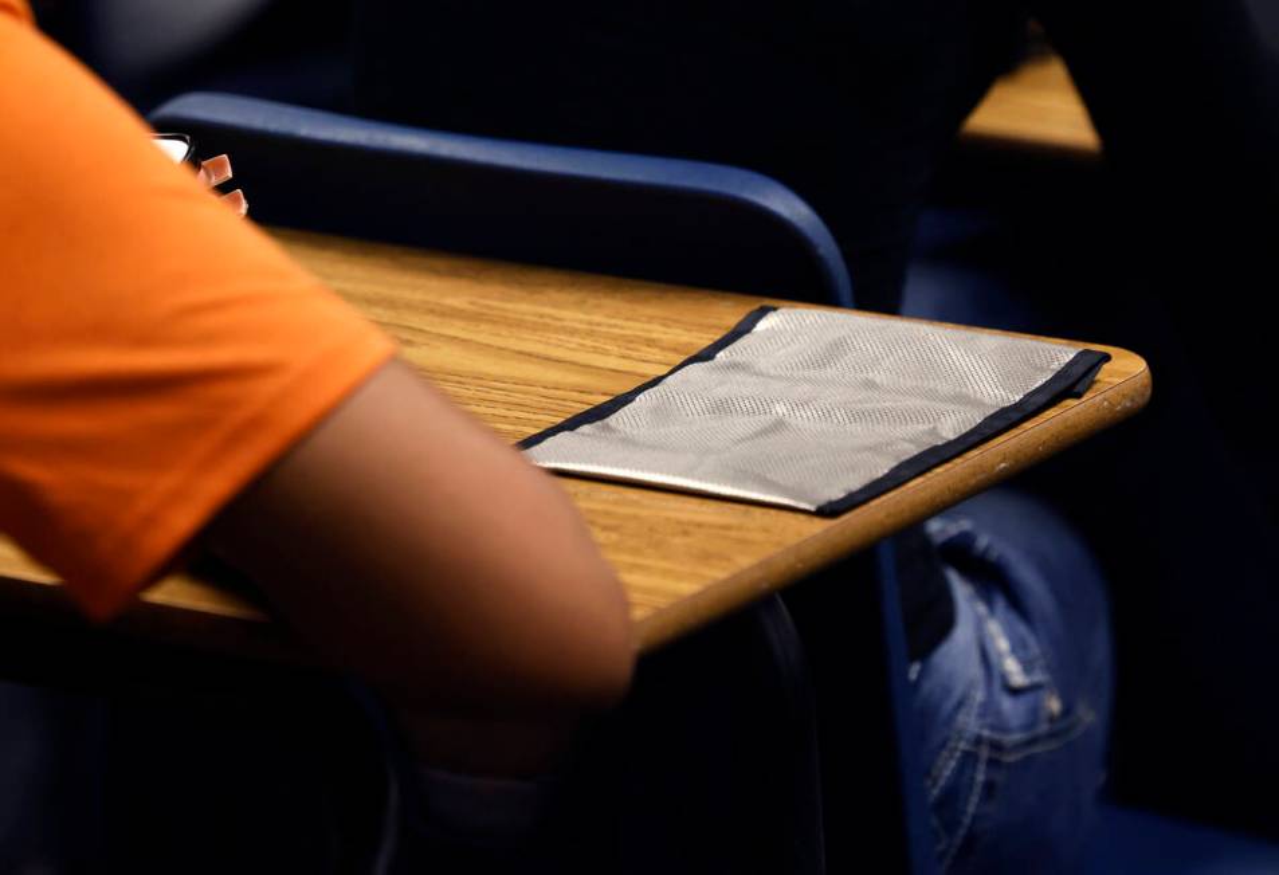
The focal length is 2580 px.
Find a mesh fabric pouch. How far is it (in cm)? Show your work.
Location: (815, 408)
Opposite edges: (525, 448), (1105, 360)
Span in pixels = √((1105 − 525)² + (448 − 360)²) = 587 px
Real span ≈ 26.6 cm
Depth = focal length × real span ÷ span in pixels = 2580 × 26.6 ÷ 587 = 116.9 cm
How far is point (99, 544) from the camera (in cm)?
94.7
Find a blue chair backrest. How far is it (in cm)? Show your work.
Location: (516, 196)
Opposite edges: (156, 126), (838, 255)
Span in pixels = √((838 − 156)² + (255 − 126)²) = 694 px
Real span ≈ 36.8 cm
Depth = focal length × real span ÷ span in pixels = 2580 × 36.8 ÷ 694 = 136.8 cm
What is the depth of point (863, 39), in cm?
138.9
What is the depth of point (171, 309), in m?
0.930
